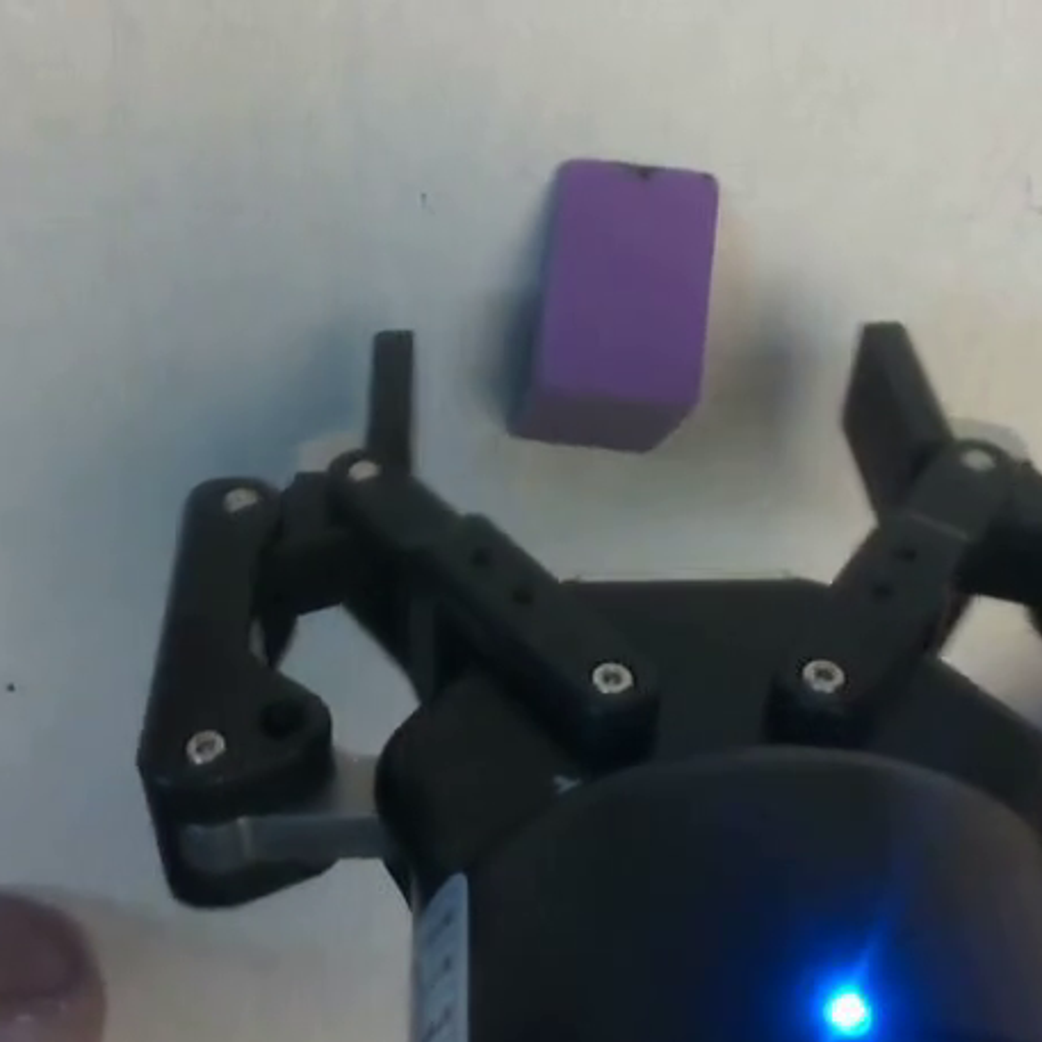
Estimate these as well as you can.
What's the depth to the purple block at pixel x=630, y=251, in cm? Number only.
24.3

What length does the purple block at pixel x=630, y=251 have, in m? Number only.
0.054

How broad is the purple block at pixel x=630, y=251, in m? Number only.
0.029

